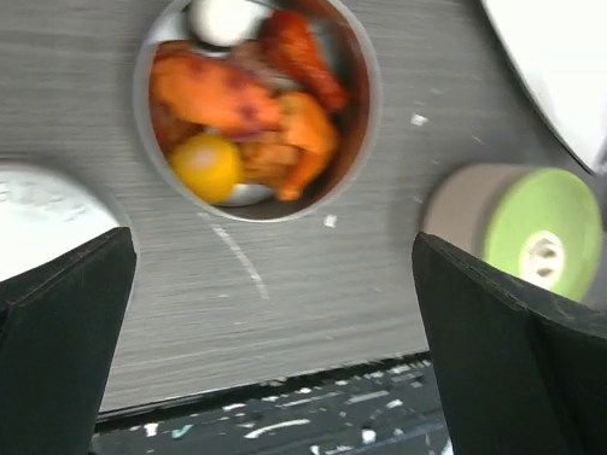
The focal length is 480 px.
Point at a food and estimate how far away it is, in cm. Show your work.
Pixel: (208, 161)
Endpoints: (184, 142), (234, 186)
Size in pixels = √((234 - 184)² + (186 - 142)²) = 67 px
Actual size ≈ 3.7 cm
Depth = focal length × actual size / size in pixels = 480 × 3.7 / 67 = 26.5 cm
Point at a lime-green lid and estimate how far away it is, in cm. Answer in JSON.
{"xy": [542, 238], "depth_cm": 33.8}
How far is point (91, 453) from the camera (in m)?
0.297
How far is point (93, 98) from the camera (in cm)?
27.7
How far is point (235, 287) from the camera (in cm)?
32.5
